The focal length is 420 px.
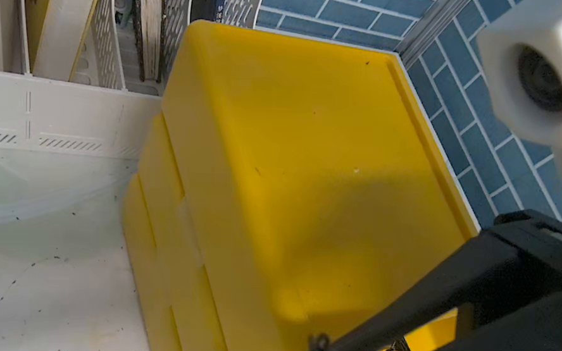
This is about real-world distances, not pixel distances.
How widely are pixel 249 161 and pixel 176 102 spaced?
90 mm

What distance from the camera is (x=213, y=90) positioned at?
25.6 cm

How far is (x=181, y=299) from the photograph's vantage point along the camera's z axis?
0.300 meters

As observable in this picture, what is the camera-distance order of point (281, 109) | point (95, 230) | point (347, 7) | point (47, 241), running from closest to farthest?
1. point (281, 109)
2. point (47, 241)
3. point (95, 230)
4. point (347, 7)

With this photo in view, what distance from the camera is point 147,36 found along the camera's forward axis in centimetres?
49.9

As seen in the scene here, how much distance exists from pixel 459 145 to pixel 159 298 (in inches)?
27.46

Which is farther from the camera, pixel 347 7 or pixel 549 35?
pixel 347 7

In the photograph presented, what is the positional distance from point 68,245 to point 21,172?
0.276ft

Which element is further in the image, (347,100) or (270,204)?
(347,100)

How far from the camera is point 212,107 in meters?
0.255

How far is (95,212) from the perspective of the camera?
41.7cm

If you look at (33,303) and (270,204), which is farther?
(33,303)

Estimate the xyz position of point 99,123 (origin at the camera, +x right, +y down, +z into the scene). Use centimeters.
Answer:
(-18.0, -4.6, 41.8)

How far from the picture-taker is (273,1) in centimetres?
74.6

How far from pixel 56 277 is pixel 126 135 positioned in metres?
0.155

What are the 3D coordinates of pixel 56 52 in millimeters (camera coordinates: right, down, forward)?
(-219, -107, 419)

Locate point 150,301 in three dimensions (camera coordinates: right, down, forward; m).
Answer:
(-0.118, 0.106, 0.358)

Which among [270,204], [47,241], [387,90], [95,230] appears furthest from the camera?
[95,230]

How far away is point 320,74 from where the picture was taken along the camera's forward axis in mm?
313

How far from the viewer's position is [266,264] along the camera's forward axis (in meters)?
0.210

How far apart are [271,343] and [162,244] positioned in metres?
0.163

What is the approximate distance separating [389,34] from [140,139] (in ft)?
1.995

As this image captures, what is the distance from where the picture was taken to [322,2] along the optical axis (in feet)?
2.587
